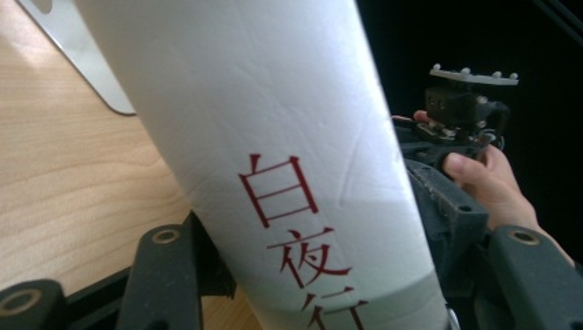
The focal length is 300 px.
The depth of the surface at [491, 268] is 6.3 centimeters.
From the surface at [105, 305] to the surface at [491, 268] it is 8.2 centimeters.
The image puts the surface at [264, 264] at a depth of 6.7 centimeters.
